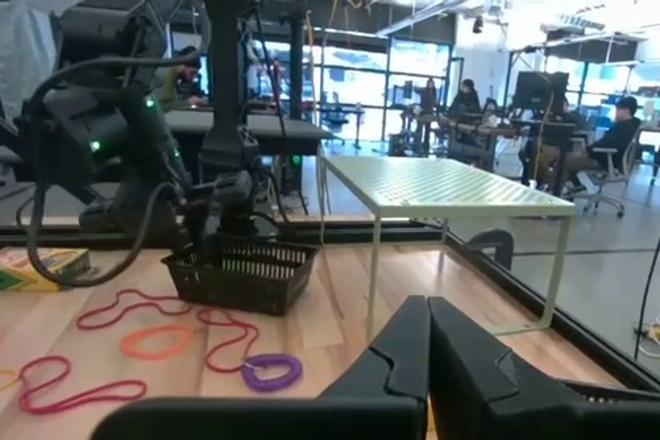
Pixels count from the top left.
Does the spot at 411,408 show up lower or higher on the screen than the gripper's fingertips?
The spot at 411,408 is lower in the image.
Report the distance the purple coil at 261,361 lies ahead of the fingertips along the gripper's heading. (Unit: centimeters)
I'd say 24.2 cm.
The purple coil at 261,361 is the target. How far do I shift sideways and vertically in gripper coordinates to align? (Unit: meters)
Go 0.134 m left and 0.193 m down.
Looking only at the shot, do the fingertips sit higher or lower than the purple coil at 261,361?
In the shot, the fingertips appear higher than the purple coil at 261,361.
